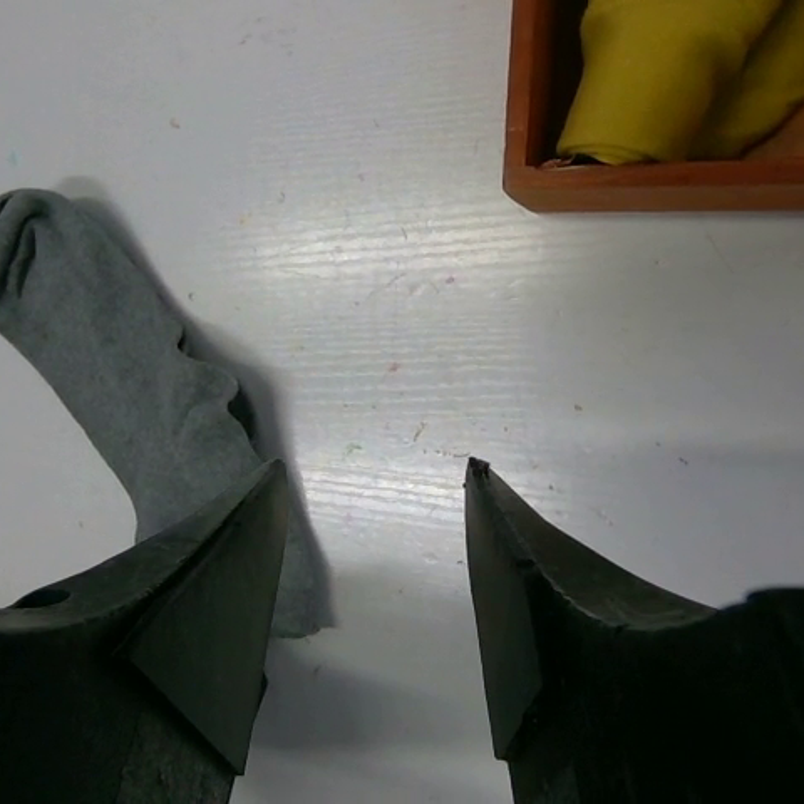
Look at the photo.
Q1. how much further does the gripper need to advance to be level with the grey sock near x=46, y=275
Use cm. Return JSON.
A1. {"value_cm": 16.4}

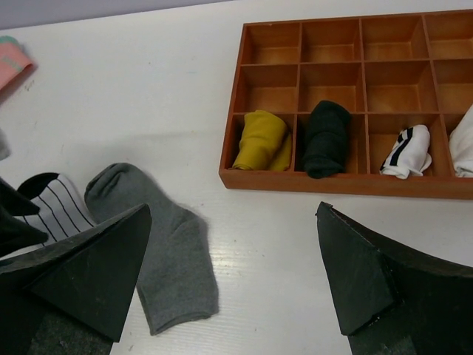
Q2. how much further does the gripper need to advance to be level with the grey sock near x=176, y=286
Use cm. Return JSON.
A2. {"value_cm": 3.7}

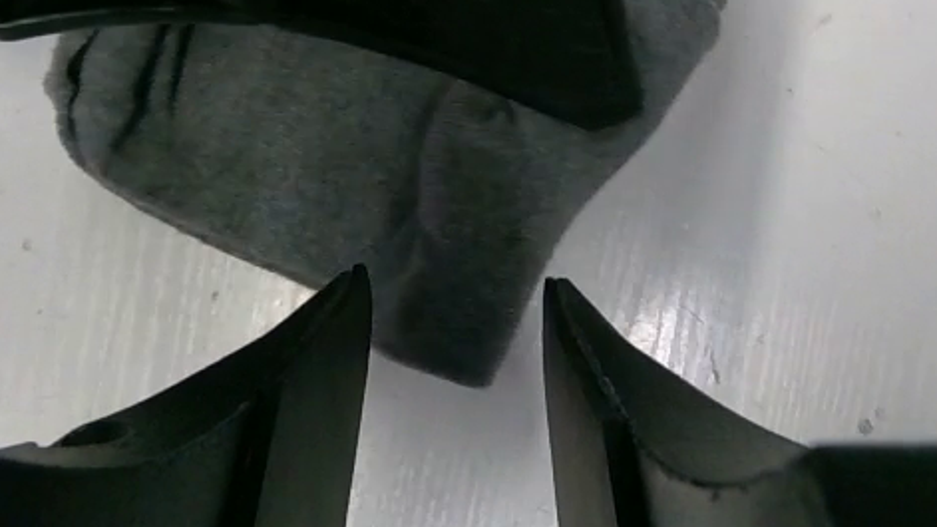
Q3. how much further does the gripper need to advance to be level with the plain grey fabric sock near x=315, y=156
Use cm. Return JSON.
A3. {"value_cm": 4.8}

